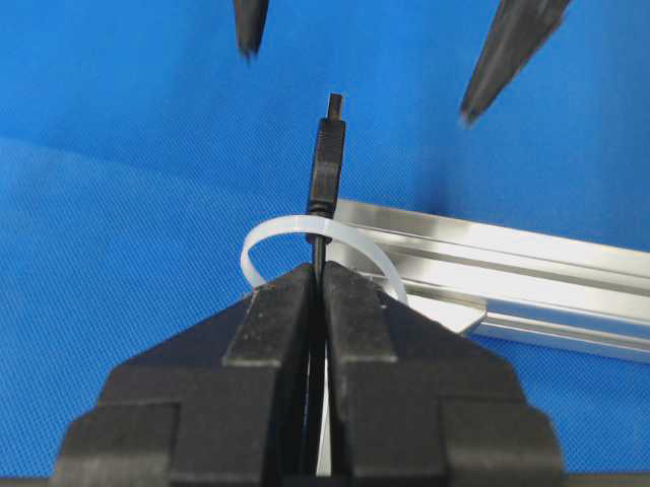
Prompt: Give the depth of pixel (269, 162) relative to the camera. [mm]
Response: 240 mm

Prompt: Is pixel (632, 404) in excess of 300 mm from the lens?
Response: nope

Prompt: Depth comparison between pixel (517, 250) and pixel (191, 437): which is farther?
Response: pixel (517, 250)

Prompt: Pixel (456, 285) and pixel (70, 168): which of them is farther from the lens?
Response: pixel (70, 168)

Prompt: What's the depth of pixel (149, 321) in this frame? [mm]
Response: 204 mm

